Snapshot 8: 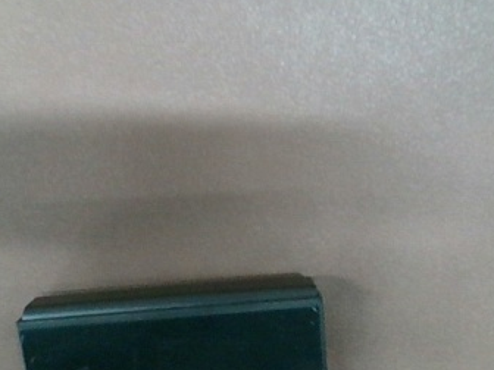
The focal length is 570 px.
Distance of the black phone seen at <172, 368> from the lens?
approx. 12.4 cm
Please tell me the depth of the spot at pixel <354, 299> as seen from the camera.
approx. 14.1 cm
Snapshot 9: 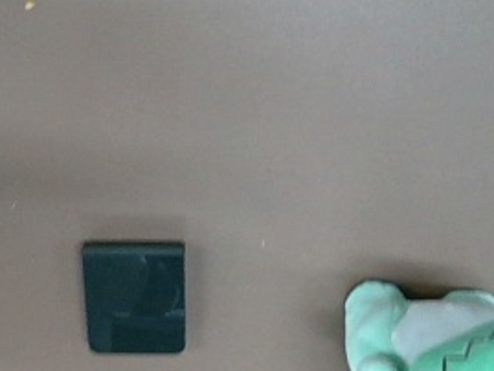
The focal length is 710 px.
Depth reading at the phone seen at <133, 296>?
approx. 48.4 cm
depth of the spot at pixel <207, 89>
approx. 45.7 cm
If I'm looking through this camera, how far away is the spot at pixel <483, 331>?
approx. 38.0 cm
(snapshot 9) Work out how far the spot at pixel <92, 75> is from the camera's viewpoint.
approx. 45.1 cm
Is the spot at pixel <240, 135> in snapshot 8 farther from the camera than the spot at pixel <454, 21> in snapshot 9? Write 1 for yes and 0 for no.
0
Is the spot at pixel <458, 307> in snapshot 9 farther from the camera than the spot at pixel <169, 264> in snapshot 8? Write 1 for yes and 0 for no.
1
